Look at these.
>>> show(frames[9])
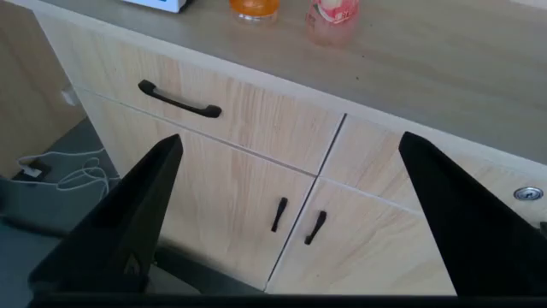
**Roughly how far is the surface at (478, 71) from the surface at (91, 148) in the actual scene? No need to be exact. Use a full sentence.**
Measured in 3D, the distance from the surface at (478, 71) to the surface at (91, 148) is 163 centimetres.

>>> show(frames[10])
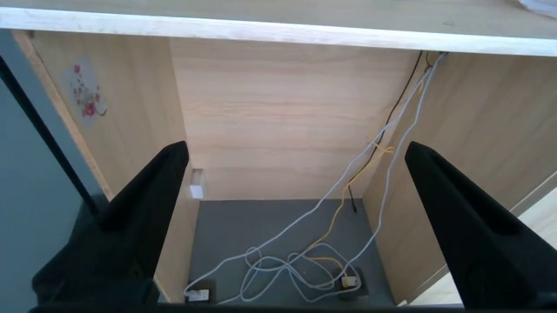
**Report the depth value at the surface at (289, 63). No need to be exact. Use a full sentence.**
The range from the camera to the surface at (289, 63) is 88 centimetres.

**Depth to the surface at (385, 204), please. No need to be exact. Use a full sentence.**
Relative to the camera, the surface at (385, 204) sits at a depth of 120 centimetres.

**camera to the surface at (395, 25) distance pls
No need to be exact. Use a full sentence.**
The estimated depth of the surface at (395, 25) from the camera is 32 centimetres.

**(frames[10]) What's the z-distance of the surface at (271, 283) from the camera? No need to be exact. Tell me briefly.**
The surface at (271, 283) is at a depth of 114 centimetres.

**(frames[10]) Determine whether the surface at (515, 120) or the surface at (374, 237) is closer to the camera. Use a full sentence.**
Of the surface at (515, 120) and the surface at (374, 237), the shallower in depth is the surface at (515, 120).

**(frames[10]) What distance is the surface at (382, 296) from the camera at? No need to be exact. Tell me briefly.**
The surface at (382, 296) sits 116 centimetres from the camera.

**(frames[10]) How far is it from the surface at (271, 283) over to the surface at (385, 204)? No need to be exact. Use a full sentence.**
The distance separating the surface at (271, 283) and the surface at (385, 204) is roughly 56 centimetres.

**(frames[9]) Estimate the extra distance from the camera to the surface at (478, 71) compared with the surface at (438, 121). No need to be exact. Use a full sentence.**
Relative to the camera, the surface at (478, 71) is deeper than the surface at (438, 121) by 6 centimetres.

